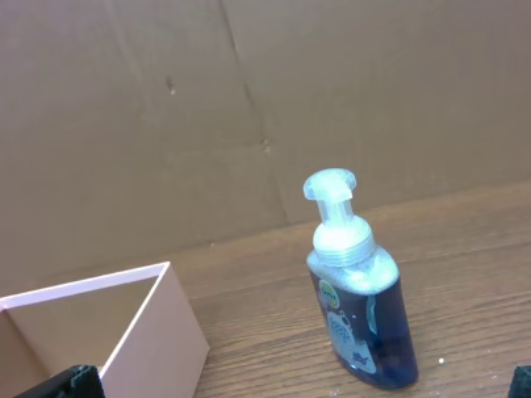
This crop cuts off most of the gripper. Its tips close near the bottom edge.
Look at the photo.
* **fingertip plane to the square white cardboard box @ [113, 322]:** 26.9 cm.
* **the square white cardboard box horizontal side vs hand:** Left.
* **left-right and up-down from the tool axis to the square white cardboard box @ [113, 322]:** Left 18.2 cm and down 17.9 cm.
